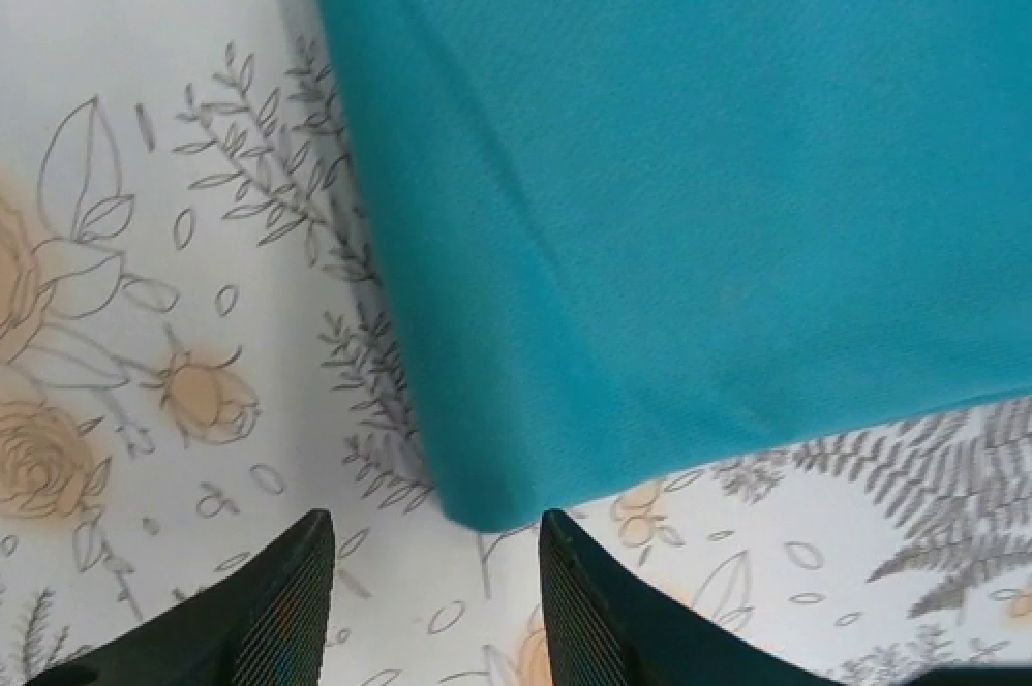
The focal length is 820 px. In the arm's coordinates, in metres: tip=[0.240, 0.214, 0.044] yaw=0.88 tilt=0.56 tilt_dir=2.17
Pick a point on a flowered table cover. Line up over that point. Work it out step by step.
Flowered table cover: pixel (89, 350)
Spot straight below the gripper: (411, 463)
Offset right in the picture: about -0.064 m
Offset up in the picture: about 0.027 m
Picture right, in the arm's axes = (cos(yaw), sin(yaw)) = (cos(0.88), sin(0.88)) = (0.637, 0.771)
Picture up, in the arm's axes = (-sin(yaw), cos(yaw)) = (-0.771, 0.637)
Move = offset right * picture right + offset up * picture up = -0.064 * (0.637, 0.771) + 0.027 * (-0.771, 0.637) = (-0.062, -0.032) m
New position = tip + move = (0.240, 0.214) + (-0.062, -0.032) = (0.178, 0.182) m
Distance to move = sqrt((-0.062)^2 + (-0.032)^2) = 0.070 m
Lined up already (within 0.02 m)? 0.070 >= 0.02, so no
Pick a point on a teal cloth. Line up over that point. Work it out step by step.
Teal cloth: pixel (722, 186)
Spot straight below the gripper: (411, 463)
Offset right in the picture: about 0.061 m
Offset up in the picture: about 0.058 m
Picture right, in the arm's axes = (cos(yaw), sin(yaw)) = (cos(0.88), sin(0.88)) = (0.637, 0.771)
Picture up, in the arm's axes = (-sin(yaw), cos(yaw)) = (-0.771, 0.637)
Move = offset right * picture right + offset up * picture up = 0.061 * (0.637, 0.771) + 0.058 * (-0.771, 0.637) = (-0.006, 0.084) m
New position = tip + move = (0.240, 0.214) + (-0.006, 0.084) = (0.234, 0.298) m
Distance to move = sqrt((-0.006)^2 + 0.084^2) = 0.084 m
Lined up already (within 0.02 m)? 0.084 >= 0.02, so no
